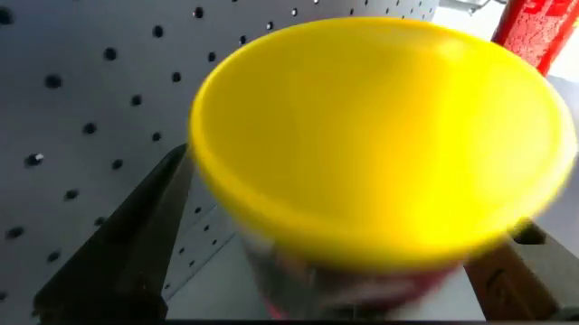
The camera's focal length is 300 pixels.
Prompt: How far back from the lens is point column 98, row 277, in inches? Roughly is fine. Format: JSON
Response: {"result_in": 3}

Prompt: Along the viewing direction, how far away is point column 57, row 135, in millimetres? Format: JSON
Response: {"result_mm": 130}

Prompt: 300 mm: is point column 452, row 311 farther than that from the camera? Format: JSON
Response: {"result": false}

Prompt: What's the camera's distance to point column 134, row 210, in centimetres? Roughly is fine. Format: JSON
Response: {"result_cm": 9}

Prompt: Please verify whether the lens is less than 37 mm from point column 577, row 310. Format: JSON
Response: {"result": false}

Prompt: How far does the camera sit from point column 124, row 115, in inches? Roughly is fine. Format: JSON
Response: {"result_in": 6}

